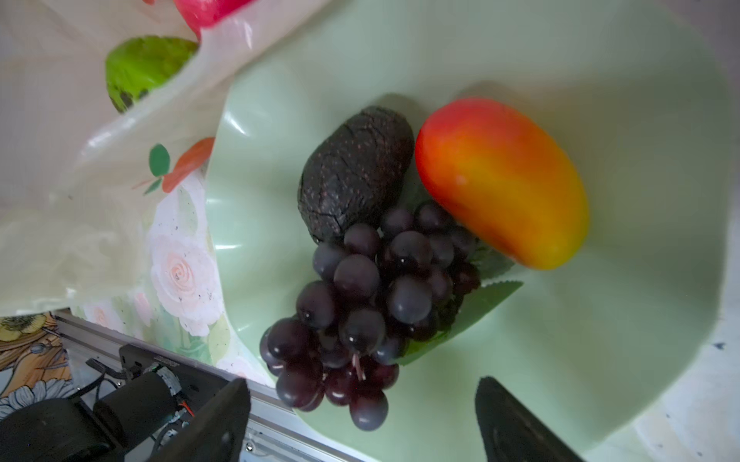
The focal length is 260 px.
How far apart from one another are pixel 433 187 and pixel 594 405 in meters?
0.104

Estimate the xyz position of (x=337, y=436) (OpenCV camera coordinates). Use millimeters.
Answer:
(-14, 103, 150)

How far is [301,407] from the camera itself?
0.113 meters

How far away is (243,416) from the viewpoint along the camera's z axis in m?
0.089

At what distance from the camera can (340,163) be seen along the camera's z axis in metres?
0.127

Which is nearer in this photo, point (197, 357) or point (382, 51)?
point (382, 51)

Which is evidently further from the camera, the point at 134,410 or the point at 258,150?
the point at 134,410

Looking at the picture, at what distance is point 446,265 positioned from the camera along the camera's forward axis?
0.412ft

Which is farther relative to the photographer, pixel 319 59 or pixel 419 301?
pixel 319 59

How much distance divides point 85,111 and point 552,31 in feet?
0.935

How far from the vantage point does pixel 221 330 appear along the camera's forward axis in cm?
27.6

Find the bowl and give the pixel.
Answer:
(600,80)

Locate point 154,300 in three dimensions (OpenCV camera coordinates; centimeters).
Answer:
(-25.3, 6.3, 31.6)

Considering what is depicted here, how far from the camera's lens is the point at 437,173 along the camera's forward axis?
112 mm

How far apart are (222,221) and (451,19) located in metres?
0.162

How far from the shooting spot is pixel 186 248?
10.76 inches

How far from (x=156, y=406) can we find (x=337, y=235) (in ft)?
1.036

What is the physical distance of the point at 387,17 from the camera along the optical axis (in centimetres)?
11.5
